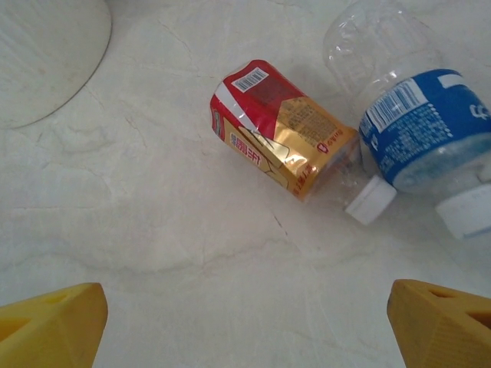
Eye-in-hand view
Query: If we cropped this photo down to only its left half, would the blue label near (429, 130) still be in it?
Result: no
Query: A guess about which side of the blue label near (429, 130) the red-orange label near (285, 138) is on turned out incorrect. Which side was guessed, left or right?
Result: right
